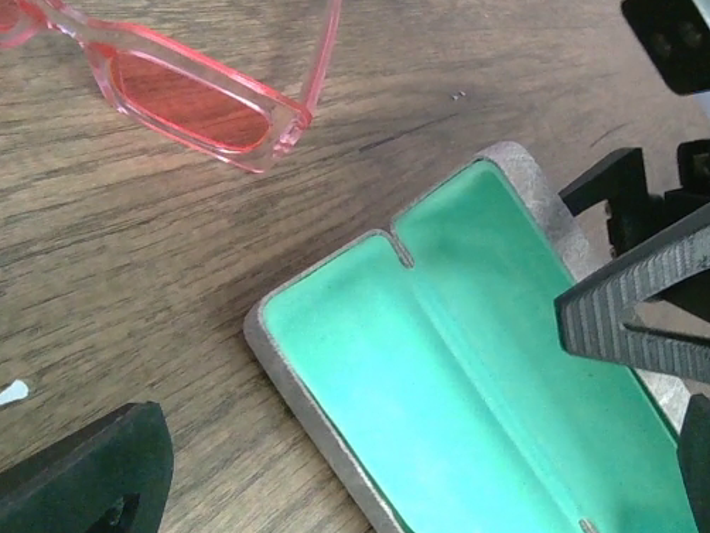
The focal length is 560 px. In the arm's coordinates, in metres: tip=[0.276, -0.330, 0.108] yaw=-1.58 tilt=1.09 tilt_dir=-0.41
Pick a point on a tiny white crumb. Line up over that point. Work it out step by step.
Tiny white crumb: pixel (17, 389)
Going straight down, the gripper lands at: (227, 482)
Error right in the image ≈ -0.058 m
Error up in the image ≈ 0.018 m
Image right, in the arm's axes = (cos(yaw), sin(yaw)) = (cos(-1.58), sin(-1.58)) = (-0.009, -1.000)
Image up, in the arm's axes = (-sin(yaw), cos(yaw)) = (1.000, -0.009)
Move = error right × image right + error up × image up = -0.058 × (-0.009, -1.000) + 0.018 × (1.000, -0.009) = (0.019, 0.058) m
Target = tip + move = (0.276, -0.330) + (0.019, 0.058) = (0.295, -0.272) m
Length of the move = √(0.019² + 0.058²) = 0.061 m
Lined up already (within 0.02 m)? 0.061 ≥ 0.02, so no
